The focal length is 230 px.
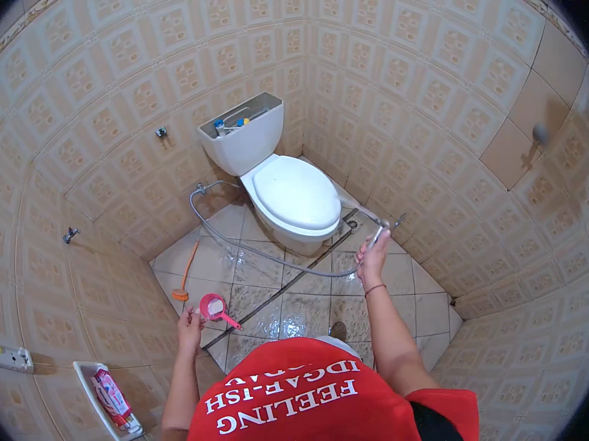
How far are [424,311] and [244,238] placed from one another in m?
1.320

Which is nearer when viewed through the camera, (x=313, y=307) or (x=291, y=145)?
(x=313, y=307)

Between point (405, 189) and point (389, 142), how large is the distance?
29.6 cm

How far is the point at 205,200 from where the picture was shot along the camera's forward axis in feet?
4.566

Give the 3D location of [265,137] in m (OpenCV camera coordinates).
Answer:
(-0.147, -0.435, 1.115)

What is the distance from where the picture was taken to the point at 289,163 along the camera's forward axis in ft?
3.859

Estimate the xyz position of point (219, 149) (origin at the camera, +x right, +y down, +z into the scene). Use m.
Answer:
(-0.328, -0.316, 0.934)

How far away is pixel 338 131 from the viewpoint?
132.6 centimetres

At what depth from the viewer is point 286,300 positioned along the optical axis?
132.4 cm

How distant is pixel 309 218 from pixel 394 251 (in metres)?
0.857

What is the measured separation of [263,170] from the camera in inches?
46.43

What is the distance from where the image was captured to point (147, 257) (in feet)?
4.124

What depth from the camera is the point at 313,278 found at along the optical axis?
1.382m

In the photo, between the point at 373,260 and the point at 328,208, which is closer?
the point at 373,260

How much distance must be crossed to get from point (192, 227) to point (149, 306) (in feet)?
2.164

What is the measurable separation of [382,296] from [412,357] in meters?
0.164

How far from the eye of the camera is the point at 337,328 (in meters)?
1.233

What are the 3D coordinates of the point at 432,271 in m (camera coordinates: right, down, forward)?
(0.961, 0.350, 1.332)

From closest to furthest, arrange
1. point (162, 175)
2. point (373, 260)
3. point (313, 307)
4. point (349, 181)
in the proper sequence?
1. point (373, 260)
2. point (162, 175)
3. point (313, 307)
4. point (349, 181)

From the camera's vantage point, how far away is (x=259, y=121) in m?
0.985

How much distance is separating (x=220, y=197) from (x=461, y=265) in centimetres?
161.4

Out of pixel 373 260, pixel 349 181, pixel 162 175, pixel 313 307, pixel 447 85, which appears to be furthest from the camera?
pixel 349 181

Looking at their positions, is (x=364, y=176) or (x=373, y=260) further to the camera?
(x=364, y=176)
